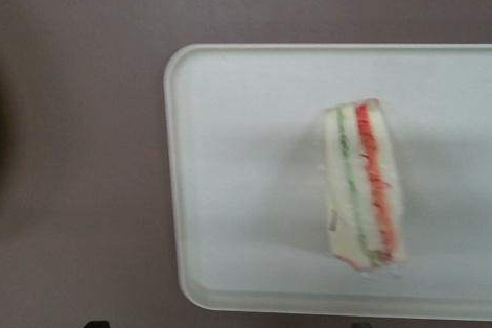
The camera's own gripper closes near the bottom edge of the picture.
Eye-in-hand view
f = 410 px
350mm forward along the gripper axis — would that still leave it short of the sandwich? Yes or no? No.
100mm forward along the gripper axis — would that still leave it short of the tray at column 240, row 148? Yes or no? Yes.
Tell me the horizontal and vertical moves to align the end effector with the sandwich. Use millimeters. 99mm to the right and 31mm up, then it's aligned.
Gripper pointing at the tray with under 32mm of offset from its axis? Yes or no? No.
